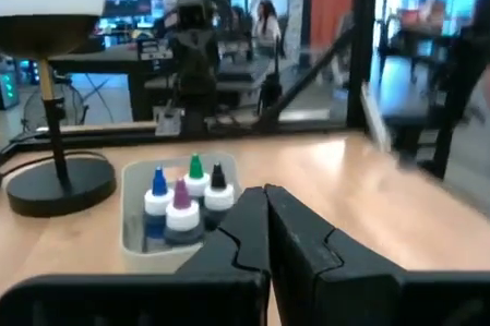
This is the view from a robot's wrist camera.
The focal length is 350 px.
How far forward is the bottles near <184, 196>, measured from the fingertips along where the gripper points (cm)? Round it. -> Close to 16 centimeters.
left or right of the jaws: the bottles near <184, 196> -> It's left for the bottles near <184, 196>.
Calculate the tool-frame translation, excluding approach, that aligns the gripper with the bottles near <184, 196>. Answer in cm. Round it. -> Go 5 centimeters to the left and 9 centimeters down.
